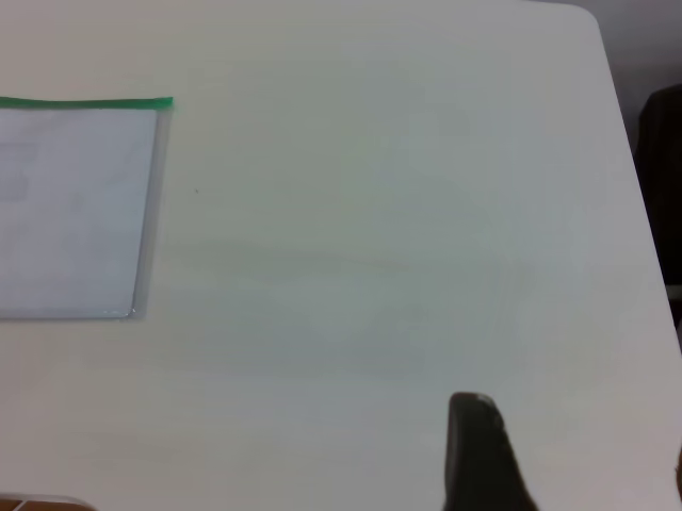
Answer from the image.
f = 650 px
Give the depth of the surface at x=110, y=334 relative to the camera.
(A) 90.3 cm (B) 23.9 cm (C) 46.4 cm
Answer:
C
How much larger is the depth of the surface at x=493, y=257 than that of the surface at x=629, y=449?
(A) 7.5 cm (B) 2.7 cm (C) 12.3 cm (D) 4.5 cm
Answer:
A
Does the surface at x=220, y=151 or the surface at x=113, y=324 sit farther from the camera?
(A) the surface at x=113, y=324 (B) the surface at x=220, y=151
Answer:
B
